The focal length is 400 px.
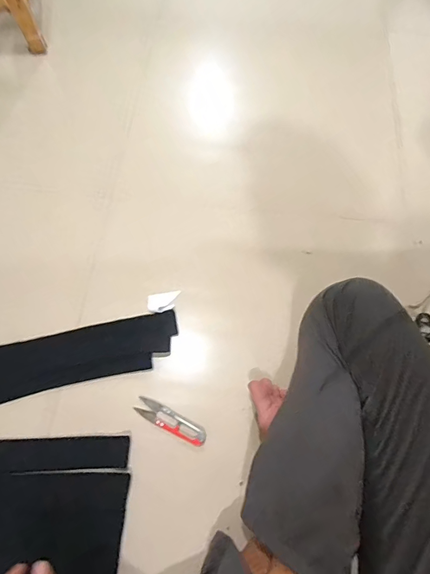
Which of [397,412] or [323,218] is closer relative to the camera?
[397,412]

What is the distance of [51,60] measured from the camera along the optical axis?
3.202 ft

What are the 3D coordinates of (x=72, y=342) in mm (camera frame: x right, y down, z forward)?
(-241, 94, 672)

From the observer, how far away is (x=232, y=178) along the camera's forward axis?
86.6 cm

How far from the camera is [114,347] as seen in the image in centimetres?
67.1

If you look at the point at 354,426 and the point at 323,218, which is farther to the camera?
the point at 323,218

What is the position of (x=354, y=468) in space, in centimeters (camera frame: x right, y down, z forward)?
(16.2, 20.9, 46.6)

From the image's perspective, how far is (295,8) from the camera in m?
1.172

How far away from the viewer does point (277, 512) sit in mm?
480

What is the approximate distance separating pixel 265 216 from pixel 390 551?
0.590 metres

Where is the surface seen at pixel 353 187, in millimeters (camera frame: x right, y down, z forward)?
(285, -206, 818)

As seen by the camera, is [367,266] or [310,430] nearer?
[310,430]

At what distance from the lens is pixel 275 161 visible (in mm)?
864

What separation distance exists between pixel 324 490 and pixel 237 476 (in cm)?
15.3

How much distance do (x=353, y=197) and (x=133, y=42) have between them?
78.0 centimetres

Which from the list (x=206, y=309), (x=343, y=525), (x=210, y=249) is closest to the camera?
(x=343, y=525)

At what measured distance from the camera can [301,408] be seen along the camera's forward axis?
0.506 m

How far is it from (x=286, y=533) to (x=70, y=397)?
377 millimetres

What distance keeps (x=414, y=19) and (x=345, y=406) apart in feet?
3.898

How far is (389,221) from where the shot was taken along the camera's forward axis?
78.0 centimetres

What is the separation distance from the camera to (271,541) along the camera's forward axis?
1.543 feet

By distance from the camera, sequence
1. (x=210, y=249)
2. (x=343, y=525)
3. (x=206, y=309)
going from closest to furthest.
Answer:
(x=343, y=525) → (x=206, y=309) → (x=210, y=249)

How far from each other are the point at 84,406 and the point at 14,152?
564 millimetres
